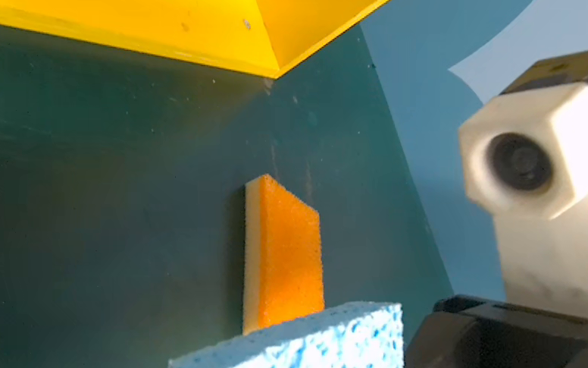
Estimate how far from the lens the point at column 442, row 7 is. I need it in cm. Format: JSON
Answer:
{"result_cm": 69.6}
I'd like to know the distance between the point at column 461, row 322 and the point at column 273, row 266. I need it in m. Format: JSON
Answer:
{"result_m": 0.175}
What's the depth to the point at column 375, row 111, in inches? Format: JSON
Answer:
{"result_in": 25.7}
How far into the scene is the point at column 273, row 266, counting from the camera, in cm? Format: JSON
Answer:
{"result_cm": 34.3}
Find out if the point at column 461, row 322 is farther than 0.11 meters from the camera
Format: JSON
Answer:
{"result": true}
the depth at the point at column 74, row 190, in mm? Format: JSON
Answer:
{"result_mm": 258}
